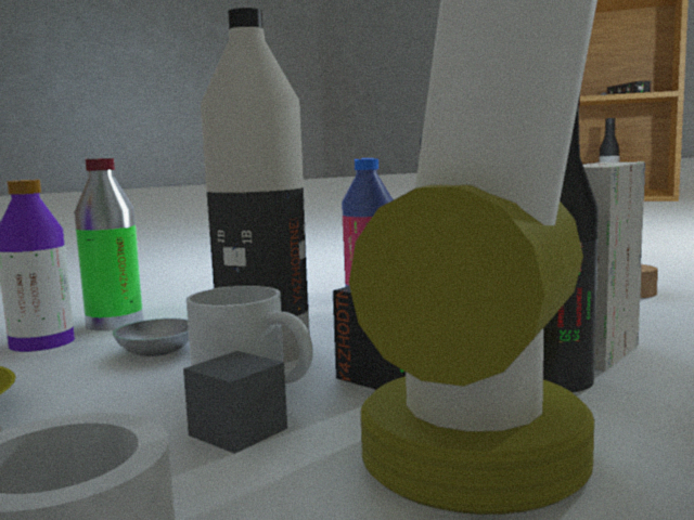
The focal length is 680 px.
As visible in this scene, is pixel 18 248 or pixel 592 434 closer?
pixel 592 434

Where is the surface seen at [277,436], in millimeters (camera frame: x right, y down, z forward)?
(-47, 119, 459)

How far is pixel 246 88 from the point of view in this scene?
1.878 ft

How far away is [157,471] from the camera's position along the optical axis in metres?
0.322

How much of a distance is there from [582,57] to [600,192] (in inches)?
8.41

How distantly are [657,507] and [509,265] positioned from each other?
153 mm

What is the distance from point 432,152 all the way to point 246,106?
0.835 ft

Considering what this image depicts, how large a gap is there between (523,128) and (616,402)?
255 mm

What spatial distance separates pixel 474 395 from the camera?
0.369m

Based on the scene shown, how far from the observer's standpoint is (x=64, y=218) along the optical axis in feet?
6.880

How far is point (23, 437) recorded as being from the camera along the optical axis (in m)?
0.356

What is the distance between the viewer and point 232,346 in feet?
1.650

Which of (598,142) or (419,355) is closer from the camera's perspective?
(419,355)

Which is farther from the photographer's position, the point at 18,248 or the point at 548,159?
the point at 18,248

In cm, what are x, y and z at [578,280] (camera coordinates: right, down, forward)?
(17.1, 1.5, 50.4)

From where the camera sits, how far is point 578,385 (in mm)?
518

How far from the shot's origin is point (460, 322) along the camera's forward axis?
34.6 centimetres
